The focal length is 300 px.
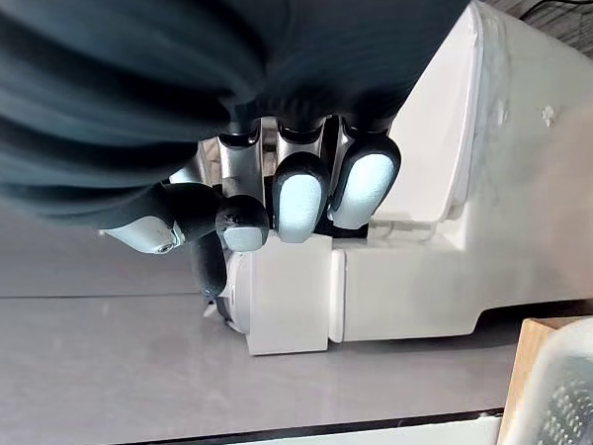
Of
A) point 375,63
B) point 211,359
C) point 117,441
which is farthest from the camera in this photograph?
point 211,359

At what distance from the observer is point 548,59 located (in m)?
0.527

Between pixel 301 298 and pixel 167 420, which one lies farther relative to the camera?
pixel 301 298

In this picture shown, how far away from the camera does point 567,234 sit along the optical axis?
1.847 ft

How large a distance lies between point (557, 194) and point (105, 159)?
27.68 inches

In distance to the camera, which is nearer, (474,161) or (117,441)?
(117,441)

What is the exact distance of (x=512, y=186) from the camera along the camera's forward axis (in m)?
0.522

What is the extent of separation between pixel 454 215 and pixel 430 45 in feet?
1.728

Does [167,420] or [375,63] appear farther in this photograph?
[167,420]

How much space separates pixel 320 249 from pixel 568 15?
79.8cm

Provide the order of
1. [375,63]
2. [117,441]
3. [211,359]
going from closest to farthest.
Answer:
1. [375,63]
2. [117,441]
3. [211,359]

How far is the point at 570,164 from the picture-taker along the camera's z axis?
0.549 metres

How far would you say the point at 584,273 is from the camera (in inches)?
22.89

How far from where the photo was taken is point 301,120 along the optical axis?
8.7 cm

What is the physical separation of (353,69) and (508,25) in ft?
2.027

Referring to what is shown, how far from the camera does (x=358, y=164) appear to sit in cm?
10.0

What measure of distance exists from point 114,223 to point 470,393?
19.69 inches

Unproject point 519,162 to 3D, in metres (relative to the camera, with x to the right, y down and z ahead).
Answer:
(0.373, -0.100, 0.520)

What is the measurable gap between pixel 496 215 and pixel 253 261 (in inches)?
16.39

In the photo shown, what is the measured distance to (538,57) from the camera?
520 millimetres

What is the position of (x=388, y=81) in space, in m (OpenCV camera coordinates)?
(0.021, -0.033, 0.072)

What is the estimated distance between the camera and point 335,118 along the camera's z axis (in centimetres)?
10.2

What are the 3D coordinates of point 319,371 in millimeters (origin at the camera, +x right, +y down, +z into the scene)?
(35, 229, 454)
